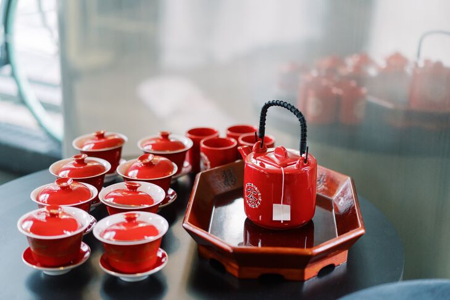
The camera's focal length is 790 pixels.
the red teapot at (x=279, y=179) measured width ... 0.11 metres.
true width of the red gaiwan cup at (x=131, y=239) ... 0.09 metres.
est. length of the red teapot at (x=279, y=179) ... 0.19 metres.
Euclidean distance the red teapot at (x=279, y=179) to the red gaiwan cup at (x=131, y=239) ... 0.24 metres.
